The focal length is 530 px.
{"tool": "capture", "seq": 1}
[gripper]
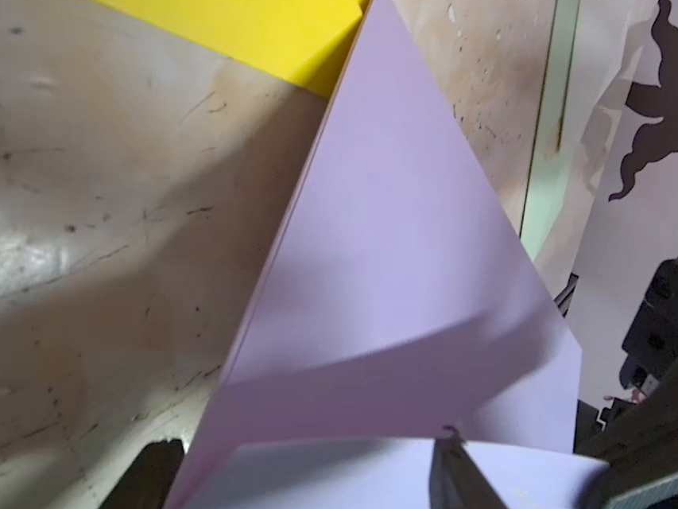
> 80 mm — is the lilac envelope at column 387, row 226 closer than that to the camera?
No.
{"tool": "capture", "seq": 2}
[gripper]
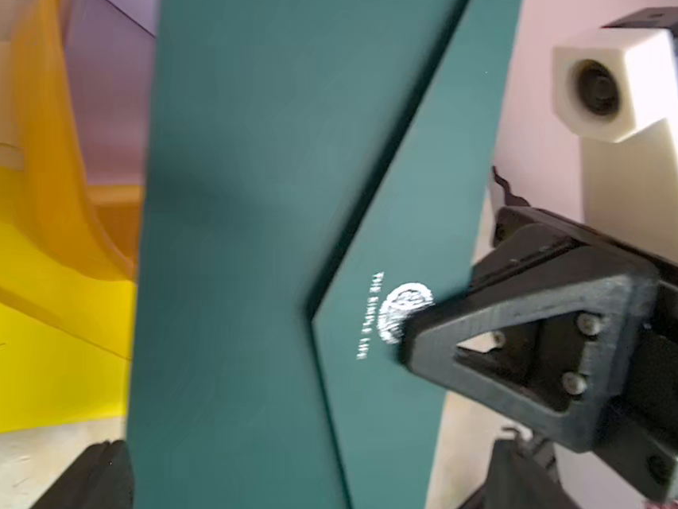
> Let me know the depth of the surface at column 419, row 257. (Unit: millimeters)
175 mm.
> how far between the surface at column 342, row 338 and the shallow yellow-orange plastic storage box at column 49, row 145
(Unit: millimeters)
147 mm.
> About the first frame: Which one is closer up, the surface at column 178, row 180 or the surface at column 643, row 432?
The surface at column 178, row 180.
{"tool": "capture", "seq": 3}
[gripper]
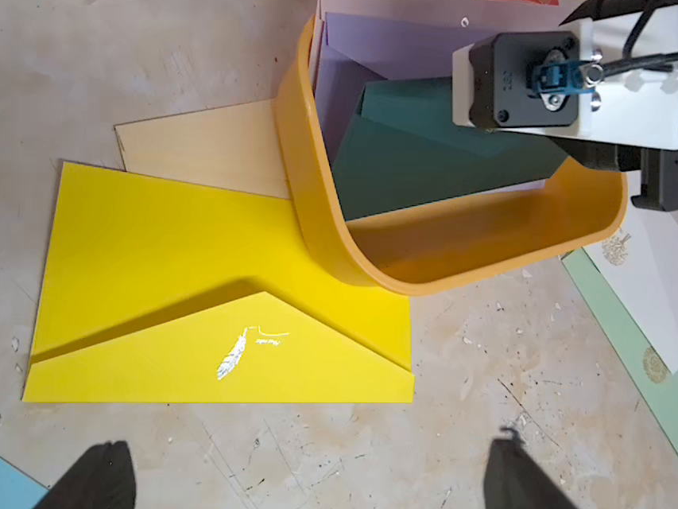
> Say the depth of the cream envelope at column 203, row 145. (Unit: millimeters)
309 mm.
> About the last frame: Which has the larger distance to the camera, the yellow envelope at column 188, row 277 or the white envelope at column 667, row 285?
The white envelope.
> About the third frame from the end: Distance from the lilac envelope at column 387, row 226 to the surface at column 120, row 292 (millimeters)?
65 mm.
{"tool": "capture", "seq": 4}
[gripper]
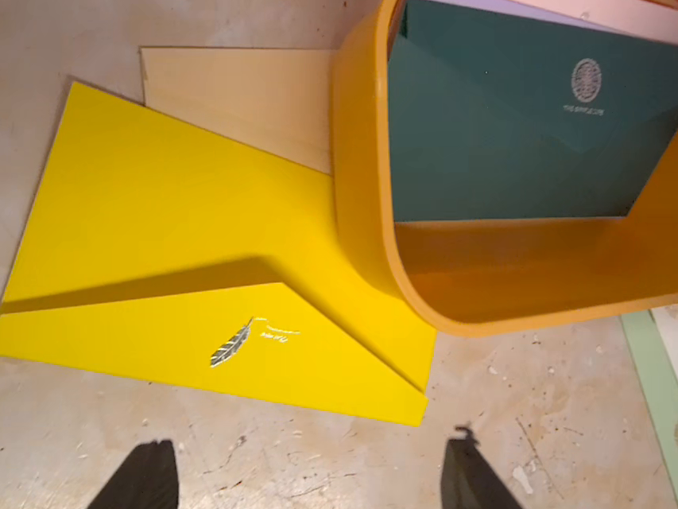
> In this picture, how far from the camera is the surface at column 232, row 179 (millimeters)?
257 mm.
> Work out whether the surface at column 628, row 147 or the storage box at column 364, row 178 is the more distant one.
The surface at column 628, row 147.
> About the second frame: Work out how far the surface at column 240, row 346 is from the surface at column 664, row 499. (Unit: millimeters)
143 mm.
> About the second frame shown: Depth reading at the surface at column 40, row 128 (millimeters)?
221 mm.
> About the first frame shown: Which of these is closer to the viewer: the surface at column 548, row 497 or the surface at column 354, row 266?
The surface at column 354, row 266.
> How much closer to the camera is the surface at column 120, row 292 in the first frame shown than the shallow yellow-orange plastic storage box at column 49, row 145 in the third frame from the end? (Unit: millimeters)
125 mm.
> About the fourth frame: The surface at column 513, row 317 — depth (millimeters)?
261 mm.
